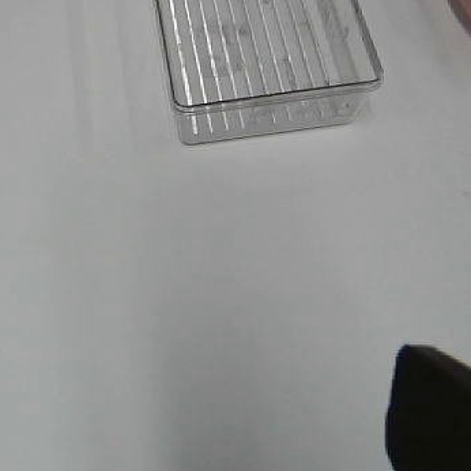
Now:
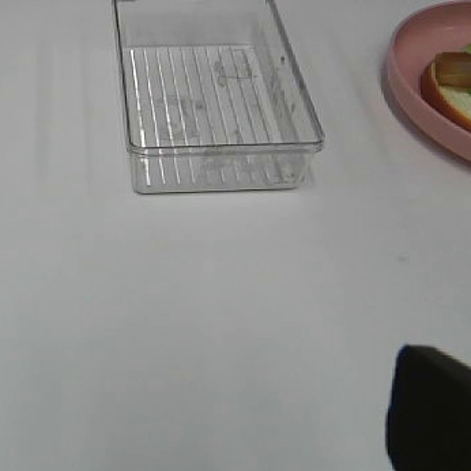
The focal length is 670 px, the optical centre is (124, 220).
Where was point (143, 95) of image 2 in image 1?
[181, 25]
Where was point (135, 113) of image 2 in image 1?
[174, 48]
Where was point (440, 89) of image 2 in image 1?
out of view
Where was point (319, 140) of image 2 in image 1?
[376, 78]
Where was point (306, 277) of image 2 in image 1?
[366, 224]
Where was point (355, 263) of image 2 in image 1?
[417, 204]
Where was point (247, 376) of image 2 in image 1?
[309, 337]
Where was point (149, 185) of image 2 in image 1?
[196, 135]
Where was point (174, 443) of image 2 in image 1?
[243, 410]
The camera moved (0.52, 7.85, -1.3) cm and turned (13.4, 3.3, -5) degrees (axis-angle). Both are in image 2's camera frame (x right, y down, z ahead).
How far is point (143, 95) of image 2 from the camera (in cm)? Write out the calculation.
Match in image 1: (181, 25)
Lens distortion: small
Corrected for the turn = (181, 25) rotated by (-13.4, -3.3, 5) degrees = (150, 191)
Shift in y = 191 - 95 = 96 px
Pixels from centre = 191 - 220 = -29 px
Depth = (focal length * move down - pixels from centre * move ahead) / shift = (670 * 7.85 - (-29) * (-1.3)) / 96 = (5259.5 - 37.7) / 96 = 5221.8 / 96 = 54.4 cm
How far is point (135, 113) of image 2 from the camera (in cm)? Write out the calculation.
Match in image 1: (174, 48)
Lens distortion: small
Corrected for the turn = (174, 48) rotated by (-13.4, -3.3, 5) degrees = (142, 212)
Shift in y = 212 - 113 = 99 px
Pixels from centre = 212 - 220 = -8 px
Depth = (focal length * move down - pixels from centre * move ahead) / shift = (670 * 7.85 - (-8) * (-1.3)) / 99 = (5259.5 - 10.4) / 99 = 5249.1 / 99 = 53.0 cm
